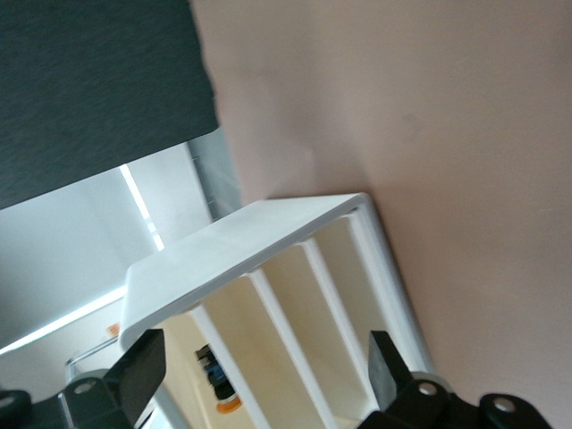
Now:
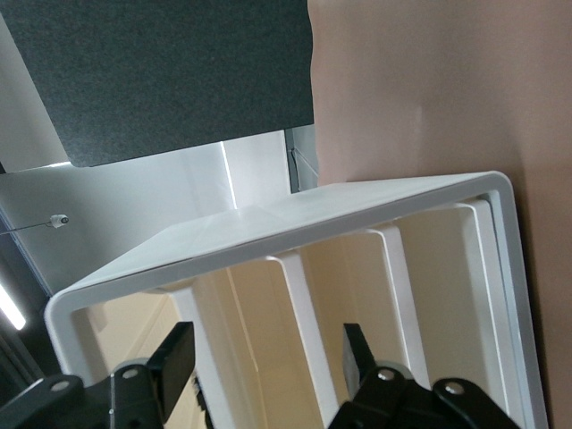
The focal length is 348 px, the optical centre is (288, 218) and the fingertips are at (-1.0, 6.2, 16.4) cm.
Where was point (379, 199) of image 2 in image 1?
[299, 223]
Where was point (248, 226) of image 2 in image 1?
[217, 256]
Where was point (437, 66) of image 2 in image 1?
[314, 122]
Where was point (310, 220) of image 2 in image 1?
[262, 246]
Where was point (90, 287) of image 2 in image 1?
[141, 321]
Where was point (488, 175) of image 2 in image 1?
[357, 196]
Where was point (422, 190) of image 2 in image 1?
[323, 213]
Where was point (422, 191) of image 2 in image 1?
[323, 213]
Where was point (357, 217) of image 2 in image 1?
[289, 238]
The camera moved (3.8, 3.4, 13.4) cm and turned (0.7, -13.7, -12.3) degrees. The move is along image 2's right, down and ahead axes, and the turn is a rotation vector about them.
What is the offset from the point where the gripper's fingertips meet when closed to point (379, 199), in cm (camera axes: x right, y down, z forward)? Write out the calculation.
Match in image 1: (299, 223)
Lens distortion: small
With the camera's turn undone = (299, 223) rotated by (-0.7, 13.7, 12.3) degrees = (382, 239)
Parallax in y = 239 - 199 = 40 px
Pixels from centre = 239 - 218 = 21 px
Depth = (focal length × move down - pixels from centre × move ahead) / parallax = (348 × 3.4 - 21 × 13.4) / 40 = (1183.2 - 281.4) / 40 = 901.8 / 40 = 22.5 cm
Right of the camera = (x - centre x) × depth / focal length = (379 - 288) × 22.5 / 348 = 5.9 cm
Down from the camera = (y - centre y) × depth / focal length = (199 - 218) × 22.5 / 348 = -1.2 cm
From the fingertips = (right, down, depth) - fingertips = (5.9, -1.2, 22.5) - (-1.0, 6.2, 16.4) = (6.9, -7.4, 6.1) cm
Would the fingertips close on that exact spot? no
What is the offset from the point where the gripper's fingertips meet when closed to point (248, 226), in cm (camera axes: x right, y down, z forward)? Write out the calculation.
Match in image 1: (217, 256)
Lens distortion: small
With the camera's turn undone = (217, 256) rotated by (-0.7, 13.7, 12.3) degrees = (294, 253)
Parallax in x = 294 - 248 = 46 px
Pixels from centre = 294 - 288 = 6 px
Depth = (focal length × move right - pixels from centre × move ahead) / parallax = (348 × 3.8 - 6 × 13.4) / 46 = (1322.4 - 80.4) / 46 = 1242 / 46 = 27.0 cm
Right of the camera = (x - centre x) × depth / focal length = (248 - 288) × 27.0 / 348 = -3.1 cm
Down from the camera = (y - centre y) × depth / focal length = (226 - 218) × 27.0 / 348 = 0.6 cm
From the fingertips = (right, down, depth) - fingertips = (-3.1, 0.6, 27.0) - (-1.0, 6.2, 16.4) = (-2.1, -5.6, 10.6) cm
Would the fingertips close on that exact spot? no
